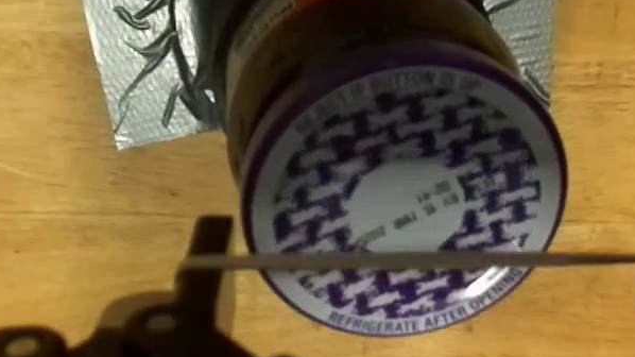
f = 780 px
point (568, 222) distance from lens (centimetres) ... 33.2
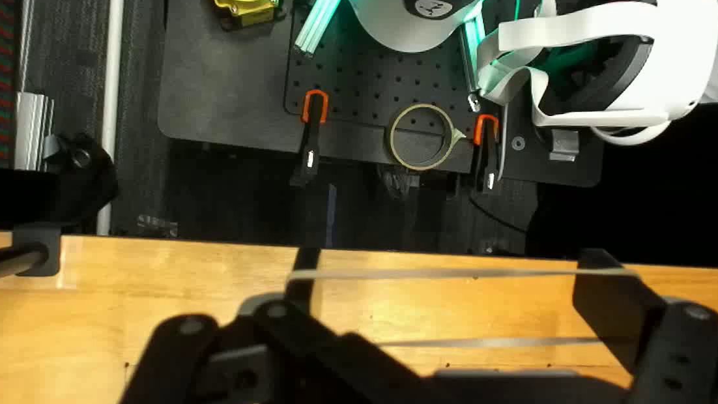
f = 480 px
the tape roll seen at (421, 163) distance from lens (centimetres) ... 62.8
